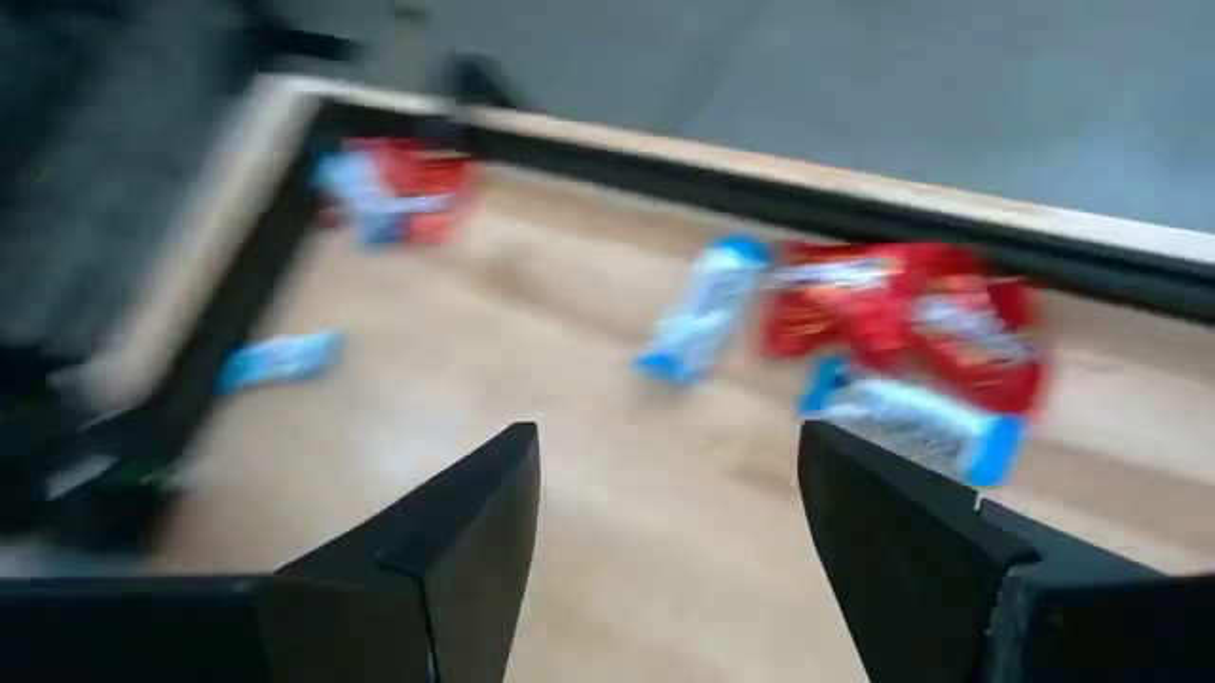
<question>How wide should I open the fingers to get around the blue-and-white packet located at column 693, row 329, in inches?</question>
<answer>1.4</answer>
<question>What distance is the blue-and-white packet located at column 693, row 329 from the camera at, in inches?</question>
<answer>13.6</answer>
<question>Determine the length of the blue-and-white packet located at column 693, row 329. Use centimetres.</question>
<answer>9.4</answer>
